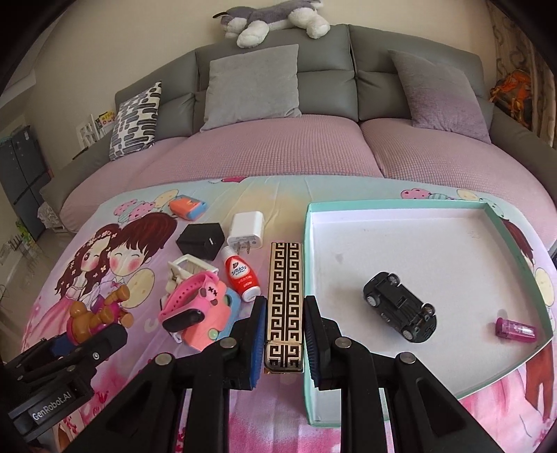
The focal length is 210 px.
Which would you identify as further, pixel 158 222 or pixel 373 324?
pixel 158 222

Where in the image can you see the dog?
(93, 313)

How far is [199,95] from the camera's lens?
0.84 metres

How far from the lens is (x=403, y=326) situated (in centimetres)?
14.3

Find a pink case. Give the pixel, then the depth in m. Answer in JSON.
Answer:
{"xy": [216, 315], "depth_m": 0.179}

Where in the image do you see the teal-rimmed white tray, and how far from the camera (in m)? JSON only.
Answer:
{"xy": [417, 206], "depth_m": 0.240}

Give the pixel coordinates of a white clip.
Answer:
(188,268)

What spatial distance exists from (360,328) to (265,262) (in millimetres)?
129

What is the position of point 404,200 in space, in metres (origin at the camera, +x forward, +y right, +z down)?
(0.240, 0.157, -0.058)

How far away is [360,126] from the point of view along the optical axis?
2.432 ft

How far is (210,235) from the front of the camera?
24.9 cm

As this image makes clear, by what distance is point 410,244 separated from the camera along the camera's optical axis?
225mm

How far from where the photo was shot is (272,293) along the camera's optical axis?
115mm

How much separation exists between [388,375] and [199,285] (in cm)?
17.2

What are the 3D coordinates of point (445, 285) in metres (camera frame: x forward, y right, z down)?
(0.179, 0.176, 0.042)

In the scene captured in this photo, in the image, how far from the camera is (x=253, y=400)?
0.475 ft

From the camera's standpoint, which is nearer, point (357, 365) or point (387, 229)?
point (357, 365)

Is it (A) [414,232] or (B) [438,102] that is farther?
(B) [438,102]

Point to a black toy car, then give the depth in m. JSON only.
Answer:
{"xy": [400, 307], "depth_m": 0.153}

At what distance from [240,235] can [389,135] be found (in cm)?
56.5

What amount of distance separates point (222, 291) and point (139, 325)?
12.7cm

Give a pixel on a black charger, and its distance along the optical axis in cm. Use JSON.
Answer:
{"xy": [202, 240], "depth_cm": 24.3}

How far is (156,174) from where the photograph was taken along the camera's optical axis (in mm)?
528
